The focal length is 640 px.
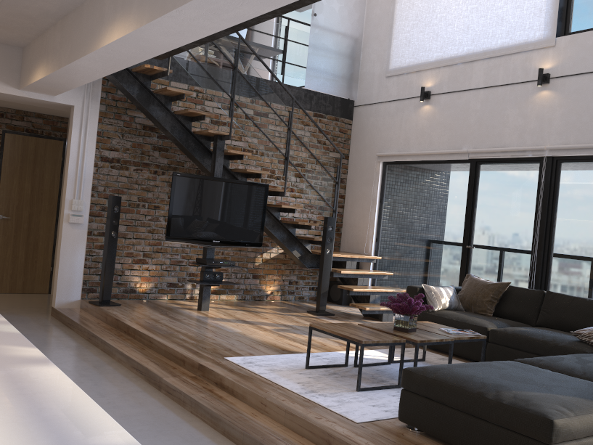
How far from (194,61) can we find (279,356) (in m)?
3.40

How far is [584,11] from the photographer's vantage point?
21.4 feet

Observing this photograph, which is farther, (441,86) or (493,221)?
(441,86)

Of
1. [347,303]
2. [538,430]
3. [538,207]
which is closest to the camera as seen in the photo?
[538,430]

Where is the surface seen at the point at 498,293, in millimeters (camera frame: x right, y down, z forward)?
(2004, 706, 6362)

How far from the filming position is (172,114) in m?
7.29

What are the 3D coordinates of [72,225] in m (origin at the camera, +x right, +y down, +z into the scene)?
(-2.51, 0.03, 7.25)

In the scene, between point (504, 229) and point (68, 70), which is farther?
point (504, 229)

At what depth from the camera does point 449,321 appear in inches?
237

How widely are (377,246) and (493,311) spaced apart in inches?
106

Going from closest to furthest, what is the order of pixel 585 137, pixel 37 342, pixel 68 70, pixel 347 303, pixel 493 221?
pixel 68 70, pixel 37 342, pixel 585 137, pixel 493 221, pixel 347 303

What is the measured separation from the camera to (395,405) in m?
4.15

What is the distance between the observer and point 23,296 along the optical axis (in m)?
8.44

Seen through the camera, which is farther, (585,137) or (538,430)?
(585,137)

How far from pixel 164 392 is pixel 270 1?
112 inches

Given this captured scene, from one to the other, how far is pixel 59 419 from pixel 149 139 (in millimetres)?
6687

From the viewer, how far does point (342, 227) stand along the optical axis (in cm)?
941

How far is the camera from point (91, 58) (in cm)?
497

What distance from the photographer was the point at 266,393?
4163mm

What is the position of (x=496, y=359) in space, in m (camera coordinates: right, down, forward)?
(1.73, 1.19, 5.56)

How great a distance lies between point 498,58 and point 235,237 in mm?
3635

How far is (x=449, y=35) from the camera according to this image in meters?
7.94

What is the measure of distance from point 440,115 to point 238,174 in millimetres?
2616
